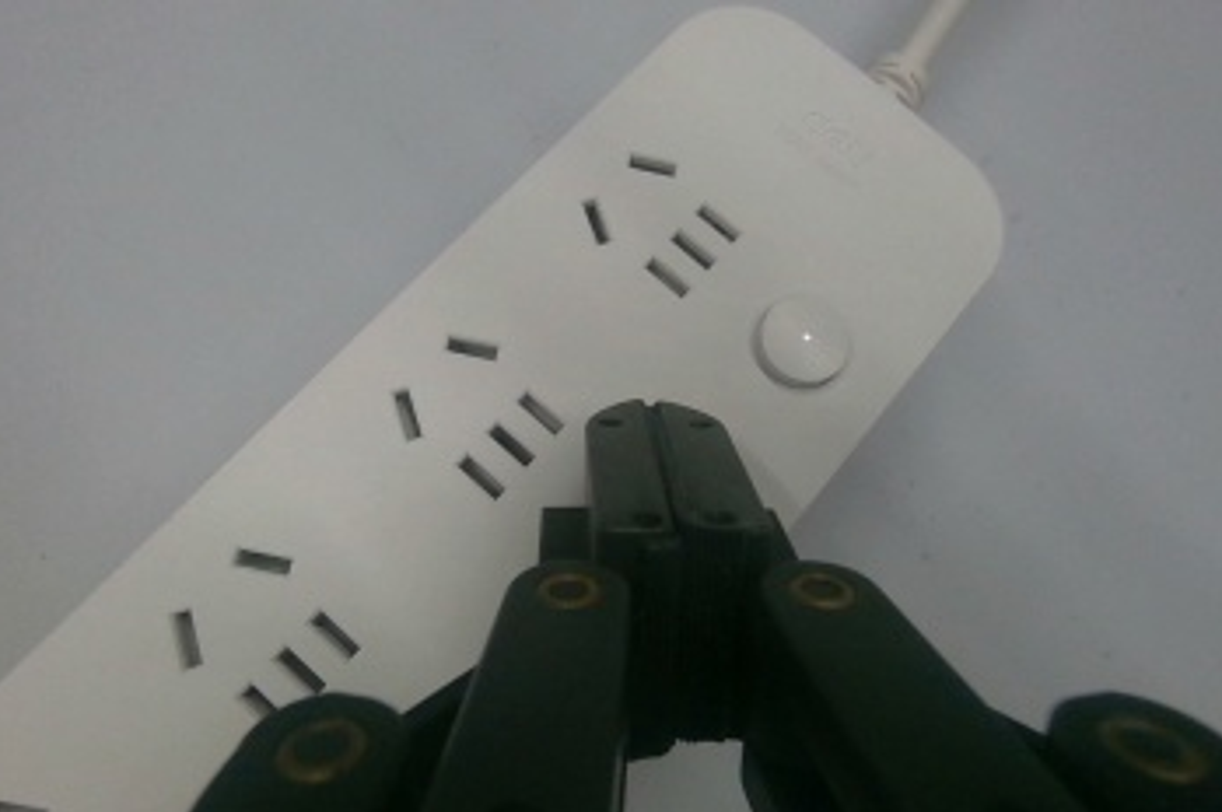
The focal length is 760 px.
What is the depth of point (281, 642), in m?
0.103
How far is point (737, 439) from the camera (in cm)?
11.4
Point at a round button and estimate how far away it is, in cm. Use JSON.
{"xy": [803, 341], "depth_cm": 11.6}
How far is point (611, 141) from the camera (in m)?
0.124
